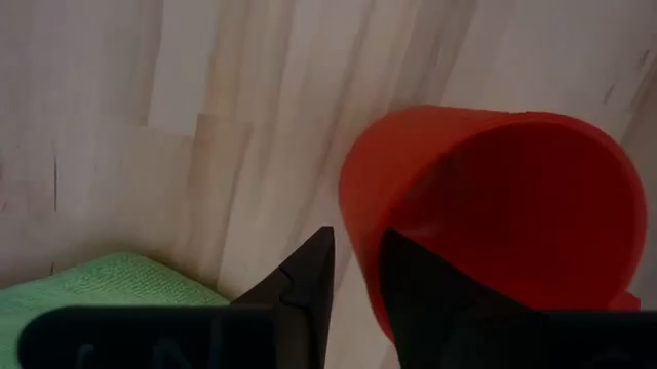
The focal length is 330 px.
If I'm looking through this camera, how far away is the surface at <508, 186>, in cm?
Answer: about 14.6 centimetres
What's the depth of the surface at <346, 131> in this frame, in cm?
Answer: about 16.9 centimetres
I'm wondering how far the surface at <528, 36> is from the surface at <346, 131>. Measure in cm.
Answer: about 10.4 centimetres
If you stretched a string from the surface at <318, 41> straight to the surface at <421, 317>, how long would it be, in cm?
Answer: about 13.1 centimetres
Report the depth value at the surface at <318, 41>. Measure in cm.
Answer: about 15.6 centimetres
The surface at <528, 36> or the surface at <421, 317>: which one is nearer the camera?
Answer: the surface at <421, 317>
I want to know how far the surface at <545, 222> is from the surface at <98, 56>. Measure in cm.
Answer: about 20.6 centimetres
